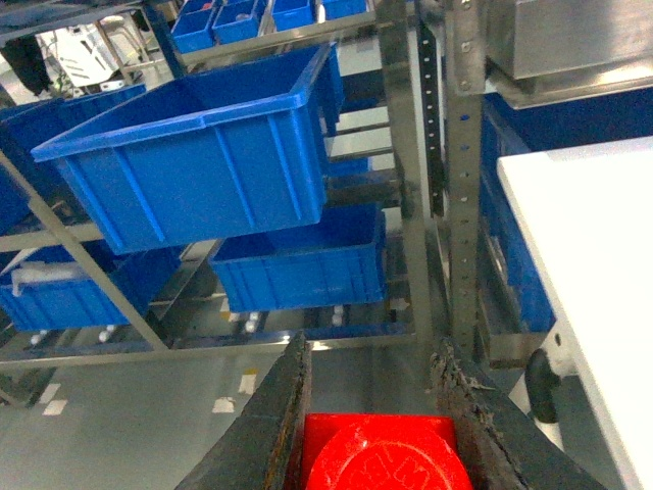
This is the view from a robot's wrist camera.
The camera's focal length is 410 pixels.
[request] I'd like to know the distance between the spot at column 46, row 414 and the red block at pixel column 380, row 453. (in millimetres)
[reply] Close to 1662 mm.
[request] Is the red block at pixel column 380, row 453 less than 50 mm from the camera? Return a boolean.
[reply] False
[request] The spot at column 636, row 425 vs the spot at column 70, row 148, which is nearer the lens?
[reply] The spot at column 636, row 425.
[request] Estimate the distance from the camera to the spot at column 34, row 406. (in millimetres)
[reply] Its depth is about 1369 mm.
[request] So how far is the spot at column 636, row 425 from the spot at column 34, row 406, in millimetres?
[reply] It's about 1694 mm.
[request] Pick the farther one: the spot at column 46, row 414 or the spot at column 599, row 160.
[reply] It would be the spot at column 46, row 414.
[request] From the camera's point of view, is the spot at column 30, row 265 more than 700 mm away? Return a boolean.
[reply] True
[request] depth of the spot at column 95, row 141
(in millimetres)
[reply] Somewhere near 488 mm.
